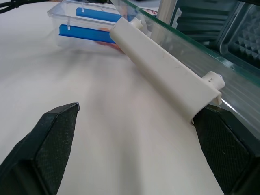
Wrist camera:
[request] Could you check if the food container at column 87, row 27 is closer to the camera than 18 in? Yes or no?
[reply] yes
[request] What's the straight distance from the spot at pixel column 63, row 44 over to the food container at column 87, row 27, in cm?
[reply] 7.6 cm
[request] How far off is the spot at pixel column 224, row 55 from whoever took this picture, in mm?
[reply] It's about 362 mm away.
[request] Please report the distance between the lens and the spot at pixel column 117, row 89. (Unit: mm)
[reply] 261 mm.
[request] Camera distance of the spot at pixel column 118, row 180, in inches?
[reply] Maybe 5.9 in.
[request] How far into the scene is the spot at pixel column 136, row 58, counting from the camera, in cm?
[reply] That's 12.4 cm.
